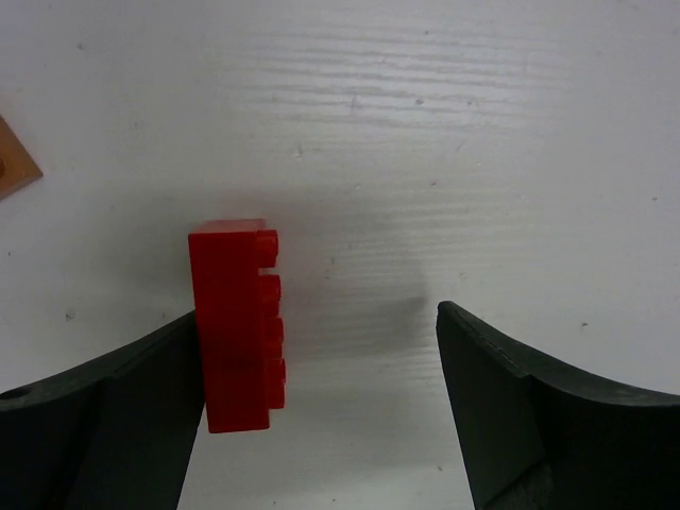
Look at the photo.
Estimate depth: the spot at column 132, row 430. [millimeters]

about 88 mm

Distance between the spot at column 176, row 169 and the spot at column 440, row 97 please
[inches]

about 3.7 in

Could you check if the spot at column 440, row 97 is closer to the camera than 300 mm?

yes

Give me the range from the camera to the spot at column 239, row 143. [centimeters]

about 14.3 cm

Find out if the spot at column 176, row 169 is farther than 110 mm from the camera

yes

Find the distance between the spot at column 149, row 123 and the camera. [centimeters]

about 13.9 cm

